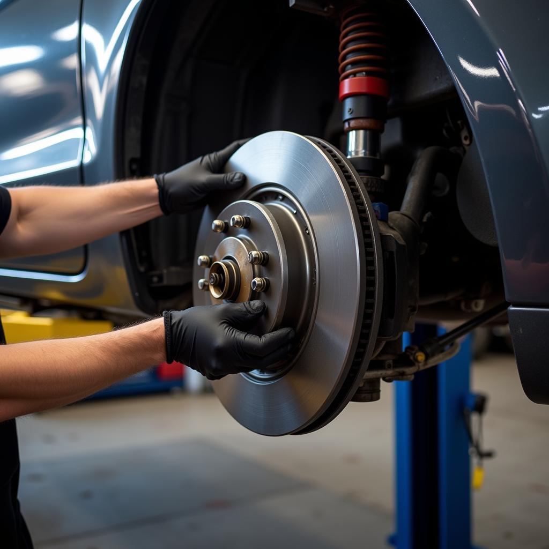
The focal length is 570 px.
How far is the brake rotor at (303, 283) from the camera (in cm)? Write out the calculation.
Opposite edges: (286, 130), (286, 434)
Physical span ~ 37.2 cm
Span in the image = 434 - 130 = 304 px
Depth = focal length * physical span / span in the image = 570 * 37.2 / 304 = 69.8 cm
